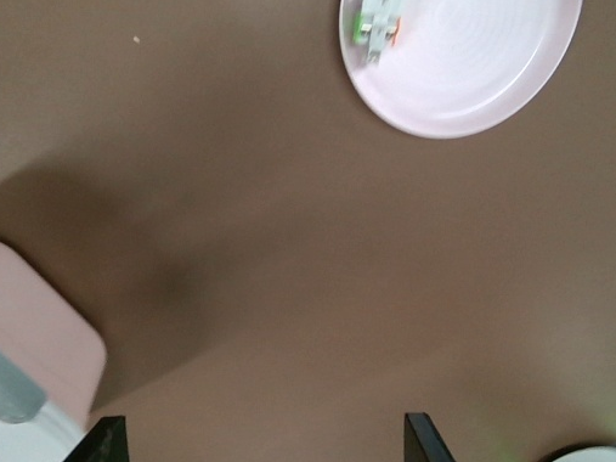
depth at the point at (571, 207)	460 millimetres
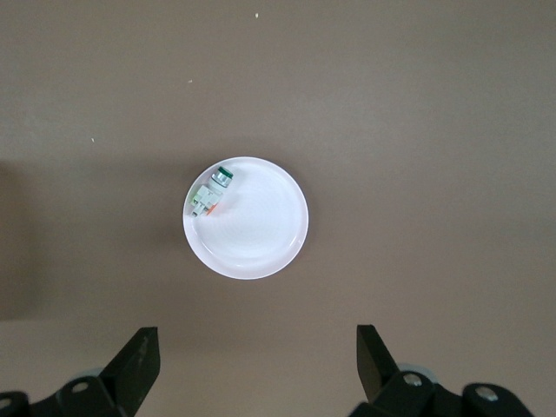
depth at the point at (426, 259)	523 millimetres
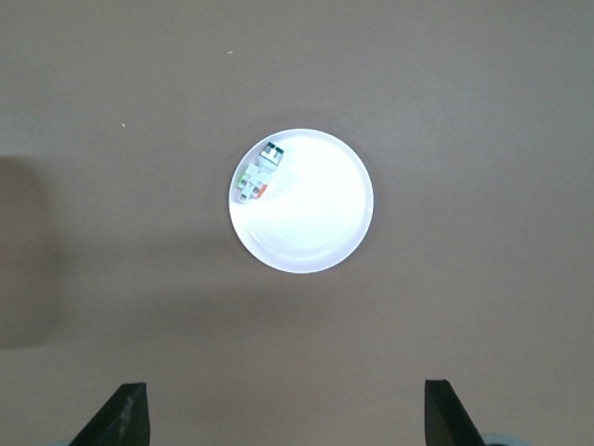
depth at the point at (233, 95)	607 millimetres
